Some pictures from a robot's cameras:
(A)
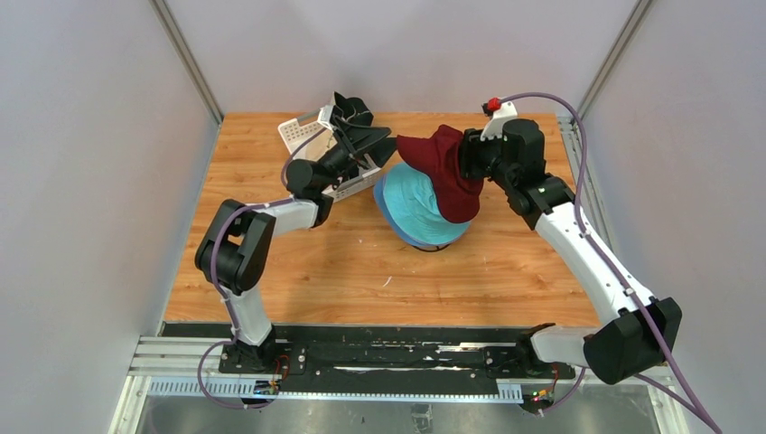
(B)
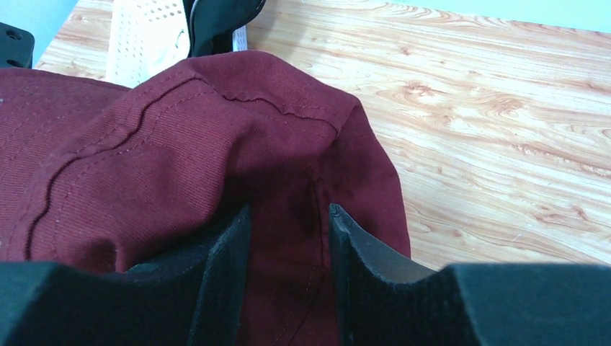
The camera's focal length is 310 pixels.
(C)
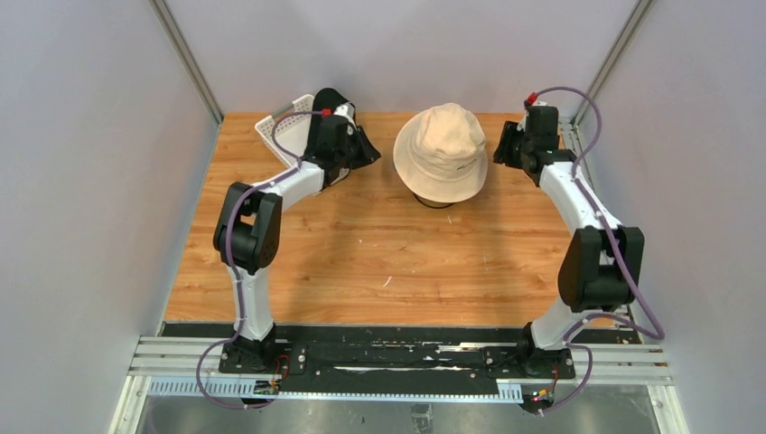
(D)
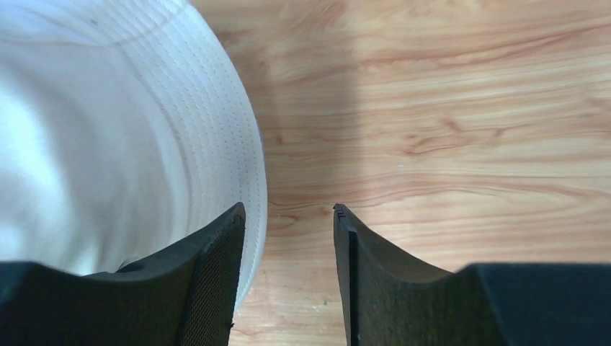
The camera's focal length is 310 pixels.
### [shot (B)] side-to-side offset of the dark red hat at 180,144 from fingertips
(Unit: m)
Left: 0.034 metres

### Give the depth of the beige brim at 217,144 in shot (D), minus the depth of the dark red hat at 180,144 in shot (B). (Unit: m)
0.074 metres

